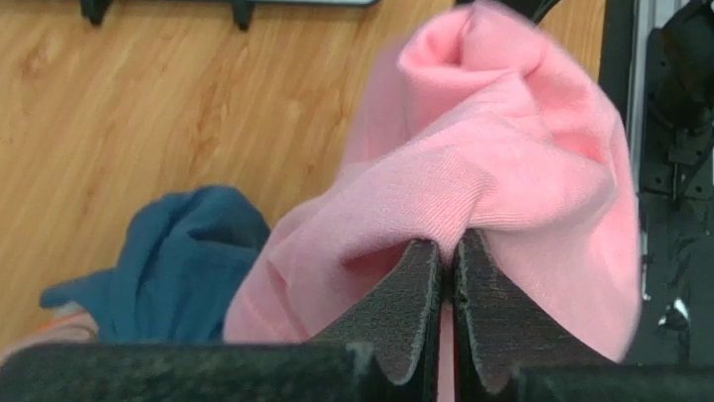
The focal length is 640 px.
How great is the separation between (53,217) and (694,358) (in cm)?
56.8

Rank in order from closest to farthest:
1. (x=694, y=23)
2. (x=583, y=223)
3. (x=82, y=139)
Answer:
1. (x=583, y=223)
2. (x=694, y=23)
3. (x=82, y=139)

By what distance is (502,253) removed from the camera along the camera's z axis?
0.486 ft

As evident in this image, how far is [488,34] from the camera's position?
18.4cm

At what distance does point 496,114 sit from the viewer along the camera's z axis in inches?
6.25

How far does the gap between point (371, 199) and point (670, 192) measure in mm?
529

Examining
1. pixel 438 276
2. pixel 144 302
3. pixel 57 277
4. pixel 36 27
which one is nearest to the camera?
pixel 438 276

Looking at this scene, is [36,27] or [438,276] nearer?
[438,276]

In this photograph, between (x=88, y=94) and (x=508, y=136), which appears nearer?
(x=508, y=136)

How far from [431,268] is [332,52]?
0.579 meters

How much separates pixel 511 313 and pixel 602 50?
0.640 m

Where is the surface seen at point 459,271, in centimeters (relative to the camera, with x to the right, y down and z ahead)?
(1.8, 1.2, 10.9)

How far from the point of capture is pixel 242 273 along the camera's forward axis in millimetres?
445

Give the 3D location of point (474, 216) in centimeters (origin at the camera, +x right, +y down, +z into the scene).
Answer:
(2.6, 0.3, 13.8)

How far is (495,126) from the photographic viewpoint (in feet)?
0.498

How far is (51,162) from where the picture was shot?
626mm

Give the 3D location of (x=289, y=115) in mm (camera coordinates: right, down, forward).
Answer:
(-63, -84, 637)

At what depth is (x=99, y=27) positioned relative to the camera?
2.244ft

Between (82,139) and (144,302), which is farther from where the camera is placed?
(82,139)

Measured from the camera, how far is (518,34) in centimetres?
18.4

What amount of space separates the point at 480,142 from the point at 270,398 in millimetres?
119

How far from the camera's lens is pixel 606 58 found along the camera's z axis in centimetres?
65.1

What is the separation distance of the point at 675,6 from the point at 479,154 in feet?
2.168
